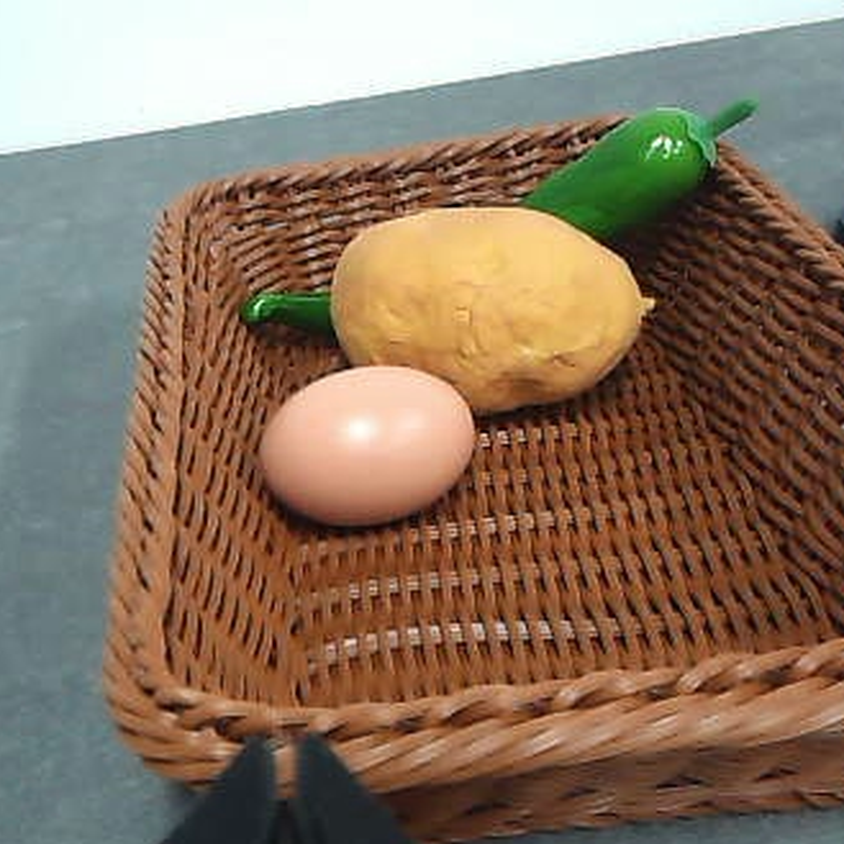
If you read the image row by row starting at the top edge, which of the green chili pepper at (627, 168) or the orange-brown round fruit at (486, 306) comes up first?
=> The green chili pepper
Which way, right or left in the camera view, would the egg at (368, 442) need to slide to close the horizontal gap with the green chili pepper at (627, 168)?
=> Right
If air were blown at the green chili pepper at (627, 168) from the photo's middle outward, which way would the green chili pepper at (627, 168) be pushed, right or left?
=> Right
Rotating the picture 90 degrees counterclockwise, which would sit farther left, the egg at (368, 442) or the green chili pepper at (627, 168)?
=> The green chili pepper
